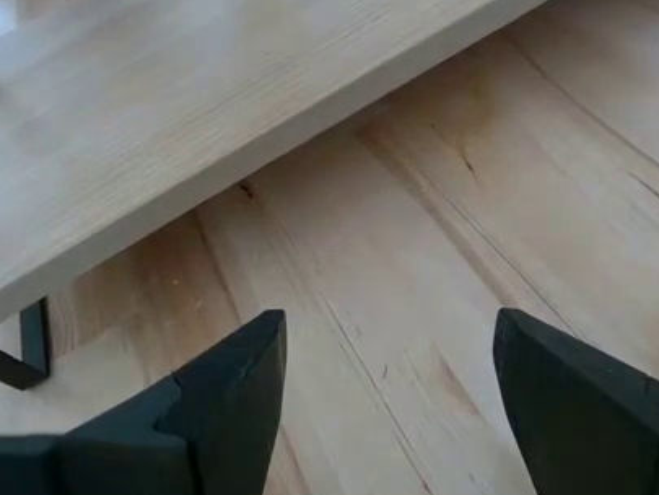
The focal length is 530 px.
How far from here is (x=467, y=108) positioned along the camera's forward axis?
8.64 inches

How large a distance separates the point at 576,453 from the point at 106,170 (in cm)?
17.9

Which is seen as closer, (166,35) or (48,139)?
(48,139)

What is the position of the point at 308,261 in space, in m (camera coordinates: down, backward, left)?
(0.005, -0.200, 0.008)

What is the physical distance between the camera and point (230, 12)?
0.238 meters

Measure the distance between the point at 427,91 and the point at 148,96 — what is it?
0.389 feet

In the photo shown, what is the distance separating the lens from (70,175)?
201mm

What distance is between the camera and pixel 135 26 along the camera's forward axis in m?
0.260

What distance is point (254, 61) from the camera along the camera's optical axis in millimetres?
208

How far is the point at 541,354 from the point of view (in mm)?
84

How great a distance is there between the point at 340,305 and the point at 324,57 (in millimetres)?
91

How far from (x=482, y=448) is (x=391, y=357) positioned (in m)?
0.038

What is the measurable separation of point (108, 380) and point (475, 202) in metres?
0.151

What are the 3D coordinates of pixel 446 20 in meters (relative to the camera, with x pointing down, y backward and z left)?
(-0.081, -0.185, -0.042)

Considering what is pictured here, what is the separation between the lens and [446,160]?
0.678ft

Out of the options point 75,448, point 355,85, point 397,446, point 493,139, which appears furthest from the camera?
point 493,139

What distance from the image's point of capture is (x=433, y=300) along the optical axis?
174 mm

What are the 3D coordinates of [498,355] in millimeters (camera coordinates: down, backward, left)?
(21, -104, -34)

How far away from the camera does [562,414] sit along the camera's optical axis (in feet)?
0.257

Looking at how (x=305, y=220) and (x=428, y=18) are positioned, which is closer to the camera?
(x=428, y=18)

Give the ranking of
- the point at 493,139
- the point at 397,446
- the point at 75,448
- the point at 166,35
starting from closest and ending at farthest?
the point at 75,448 < the point at 397,446 < the point at 493,139 < the point at 166,35

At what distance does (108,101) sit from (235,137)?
0.077 m

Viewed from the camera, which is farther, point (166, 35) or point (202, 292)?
point (166, 35)
